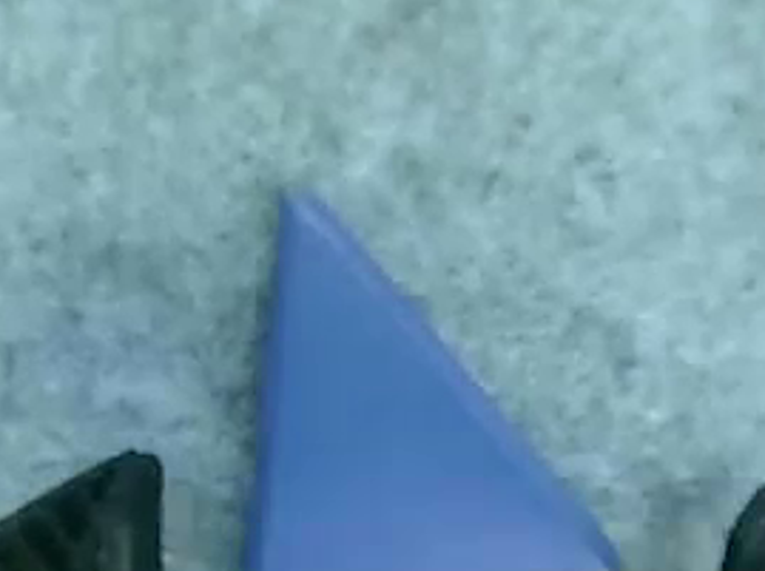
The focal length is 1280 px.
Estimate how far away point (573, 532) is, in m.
0.116
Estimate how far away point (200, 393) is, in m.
0.123
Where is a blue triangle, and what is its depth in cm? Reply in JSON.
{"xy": [422, 546], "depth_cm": 11.6}
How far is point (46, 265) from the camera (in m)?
0.120
